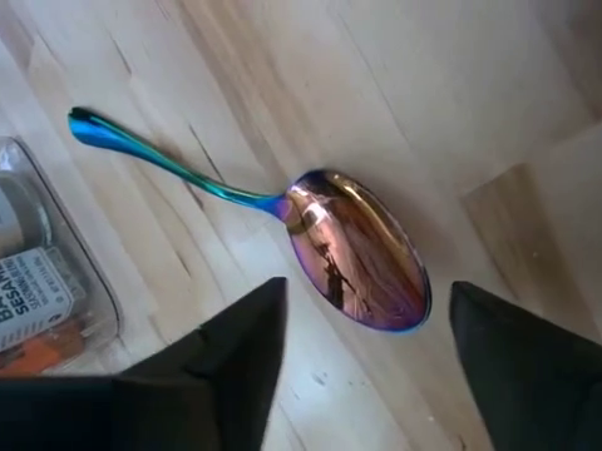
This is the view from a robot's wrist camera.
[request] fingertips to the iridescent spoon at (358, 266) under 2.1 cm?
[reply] Yes
